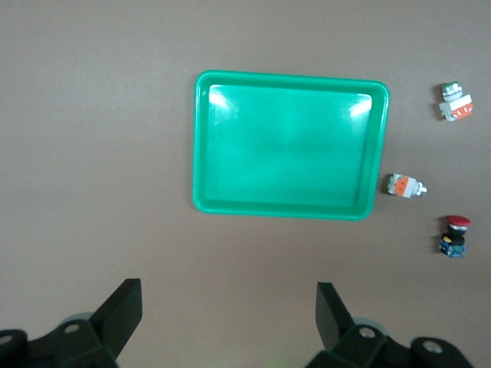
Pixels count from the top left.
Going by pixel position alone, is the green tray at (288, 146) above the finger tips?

yes

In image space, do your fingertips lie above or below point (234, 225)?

below

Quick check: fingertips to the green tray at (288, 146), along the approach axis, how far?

40.0cm

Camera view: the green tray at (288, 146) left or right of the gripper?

right

